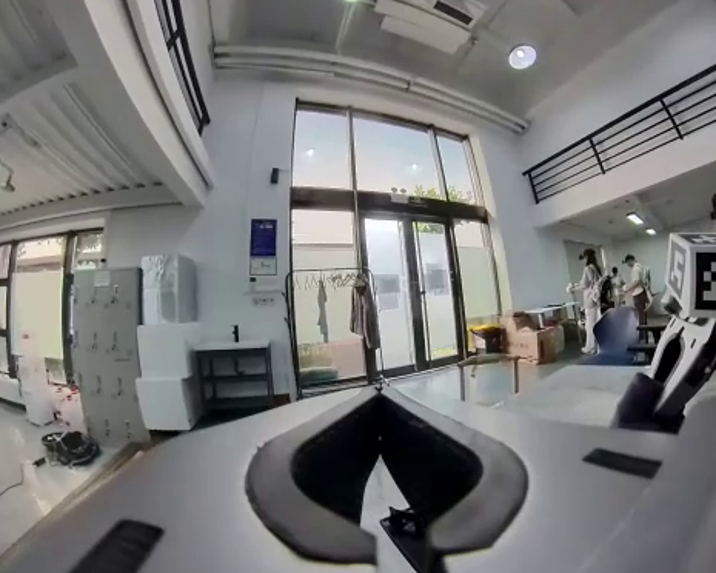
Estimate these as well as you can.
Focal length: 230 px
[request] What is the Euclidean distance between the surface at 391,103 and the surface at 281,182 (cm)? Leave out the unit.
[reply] 236.3
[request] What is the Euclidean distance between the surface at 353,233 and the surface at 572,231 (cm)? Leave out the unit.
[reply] 524.1
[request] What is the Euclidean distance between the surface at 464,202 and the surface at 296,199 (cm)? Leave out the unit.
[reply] 281.6
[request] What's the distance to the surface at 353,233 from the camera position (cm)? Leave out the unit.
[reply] 303.2
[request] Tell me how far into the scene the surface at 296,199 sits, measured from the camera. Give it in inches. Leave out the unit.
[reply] 110.1
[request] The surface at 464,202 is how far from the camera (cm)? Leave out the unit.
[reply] 368.5
